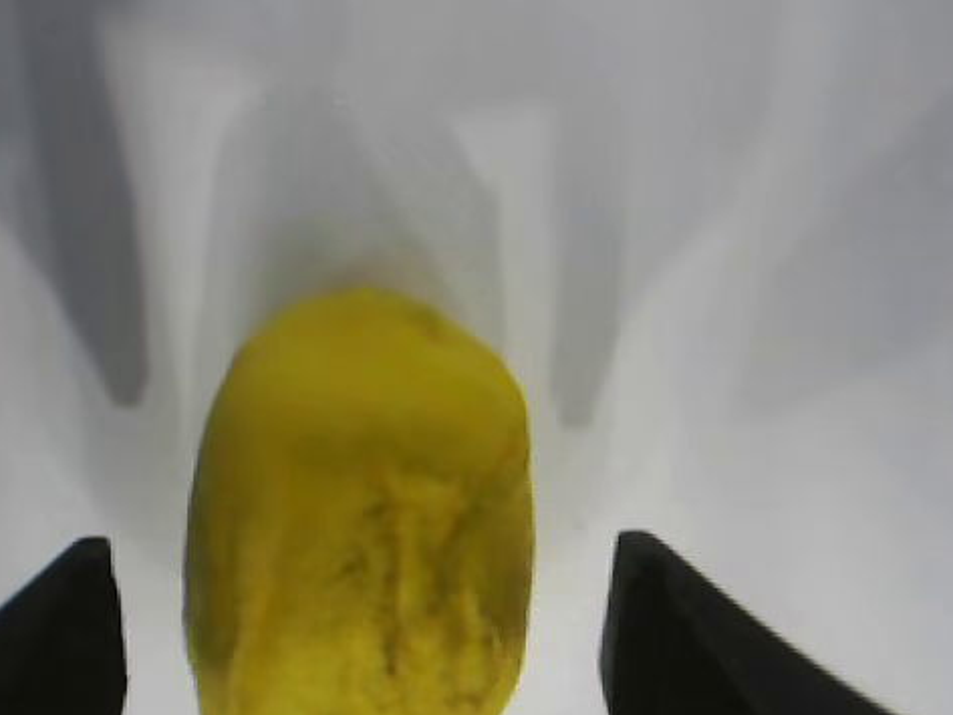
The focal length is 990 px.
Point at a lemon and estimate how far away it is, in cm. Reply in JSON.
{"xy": [359, 554], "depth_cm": 11.3}
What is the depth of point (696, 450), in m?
0.149
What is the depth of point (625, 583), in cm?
10.8
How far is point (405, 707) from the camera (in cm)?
11.8
